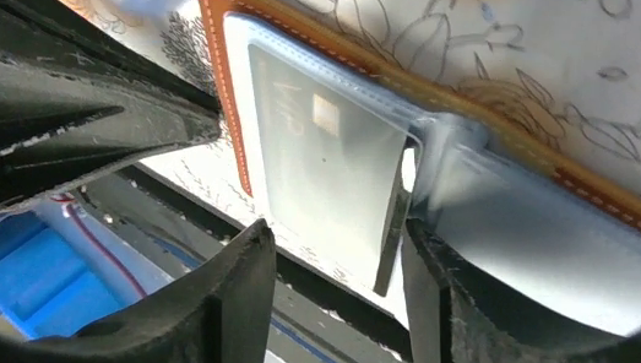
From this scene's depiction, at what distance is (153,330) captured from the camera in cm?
7.4

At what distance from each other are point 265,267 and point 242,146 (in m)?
0.057

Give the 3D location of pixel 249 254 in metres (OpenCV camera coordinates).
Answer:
(-0.016, 0.016, 0.118)

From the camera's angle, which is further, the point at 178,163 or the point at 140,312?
the point at 178,163

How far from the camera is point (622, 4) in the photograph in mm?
81

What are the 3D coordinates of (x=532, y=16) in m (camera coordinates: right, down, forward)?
(0.038, -0.030, 0.092)

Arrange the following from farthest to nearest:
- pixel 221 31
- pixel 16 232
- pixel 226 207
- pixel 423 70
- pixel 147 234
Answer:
pixel 16 232 > pixel 147 234 > pixel 226 207 > pixel 221 31 > pixel 423 70

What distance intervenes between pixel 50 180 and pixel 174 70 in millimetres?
58

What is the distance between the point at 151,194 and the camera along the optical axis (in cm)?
33.4

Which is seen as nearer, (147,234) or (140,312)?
(140,312)

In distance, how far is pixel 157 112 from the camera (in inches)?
6.86

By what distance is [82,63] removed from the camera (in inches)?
6.11

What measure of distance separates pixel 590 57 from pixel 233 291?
7.7cm

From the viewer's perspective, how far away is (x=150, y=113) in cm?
17.4

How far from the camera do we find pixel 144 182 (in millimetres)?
335

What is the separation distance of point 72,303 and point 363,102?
2.444 feet

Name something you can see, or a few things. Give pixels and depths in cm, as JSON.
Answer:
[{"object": "dark credit card", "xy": [313, 152], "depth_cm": 15.2}]

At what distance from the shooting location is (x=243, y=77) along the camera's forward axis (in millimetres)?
149
